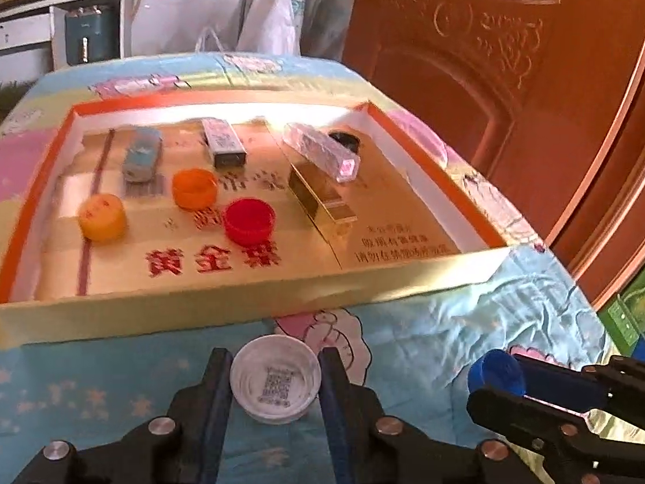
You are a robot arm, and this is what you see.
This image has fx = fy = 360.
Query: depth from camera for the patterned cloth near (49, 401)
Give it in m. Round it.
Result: 0.13 m
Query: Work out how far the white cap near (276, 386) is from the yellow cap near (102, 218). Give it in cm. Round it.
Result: 14 cm
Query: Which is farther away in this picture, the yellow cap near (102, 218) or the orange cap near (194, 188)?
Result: The orange cap
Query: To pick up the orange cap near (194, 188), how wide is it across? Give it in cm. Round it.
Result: 3 cm
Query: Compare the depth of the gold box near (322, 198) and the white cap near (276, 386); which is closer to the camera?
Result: The white cap
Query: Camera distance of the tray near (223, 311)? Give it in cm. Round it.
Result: 16 cm
